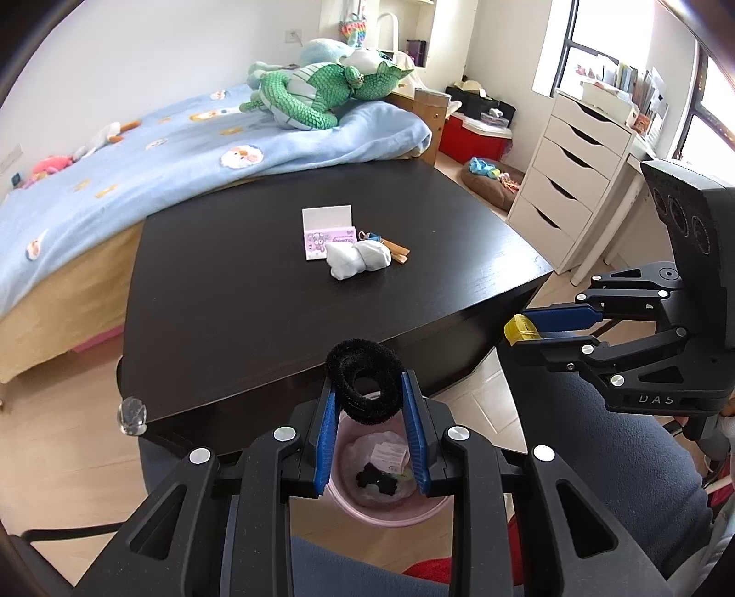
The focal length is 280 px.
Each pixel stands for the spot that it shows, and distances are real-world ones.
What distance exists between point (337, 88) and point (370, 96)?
0.117 m

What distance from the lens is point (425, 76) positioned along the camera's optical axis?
124.0cm

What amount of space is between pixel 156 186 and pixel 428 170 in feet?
1.791

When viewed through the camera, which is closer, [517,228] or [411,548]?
[411,548]

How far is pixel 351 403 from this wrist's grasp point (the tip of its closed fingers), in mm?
26

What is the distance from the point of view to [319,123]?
50.3 cm

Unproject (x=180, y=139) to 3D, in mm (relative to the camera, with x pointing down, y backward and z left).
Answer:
(-513, -585, 569)

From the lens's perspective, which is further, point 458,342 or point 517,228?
point 517,228

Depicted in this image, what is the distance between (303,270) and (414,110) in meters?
0.509

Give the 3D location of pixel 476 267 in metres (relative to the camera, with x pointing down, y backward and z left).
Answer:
(-0.057, -0.352, -0.139)

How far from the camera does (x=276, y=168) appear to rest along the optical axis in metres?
0.461

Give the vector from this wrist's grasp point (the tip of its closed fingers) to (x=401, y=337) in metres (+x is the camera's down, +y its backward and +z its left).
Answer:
(-0.008, -0.151, -0.031)

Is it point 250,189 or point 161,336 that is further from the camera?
point 250,189

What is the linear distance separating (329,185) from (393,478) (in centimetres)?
55.8

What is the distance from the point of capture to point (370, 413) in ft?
0.347

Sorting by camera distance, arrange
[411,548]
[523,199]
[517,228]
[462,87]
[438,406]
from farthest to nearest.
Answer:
[462,87] > [517,228] > [523,199] > [411,548] > [438,406]

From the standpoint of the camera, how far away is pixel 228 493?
0.200 ft

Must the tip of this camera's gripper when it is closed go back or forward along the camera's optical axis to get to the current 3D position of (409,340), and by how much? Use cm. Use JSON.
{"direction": "forward", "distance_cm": 16.3}

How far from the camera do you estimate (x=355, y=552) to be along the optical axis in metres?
0.409

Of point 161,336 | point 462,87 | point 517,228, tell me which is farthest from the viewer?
point 462,87

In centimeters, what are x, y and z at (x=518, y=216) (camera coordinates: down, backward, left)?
(-41.4, -107.1, -64.9)

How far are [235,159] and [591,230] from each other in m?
1.138

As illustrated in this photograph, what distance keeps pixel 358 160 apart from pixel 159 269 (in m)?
0.423

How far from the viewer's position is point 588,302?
143 mm

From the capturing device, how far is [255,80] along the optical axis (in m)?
0.539

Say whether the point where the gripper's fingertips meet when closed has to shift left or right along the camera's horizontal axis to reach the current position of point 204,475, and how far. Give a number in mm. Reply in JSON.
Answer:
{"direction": "left", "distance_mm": 44}

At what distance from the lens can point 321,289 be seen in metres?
0.304
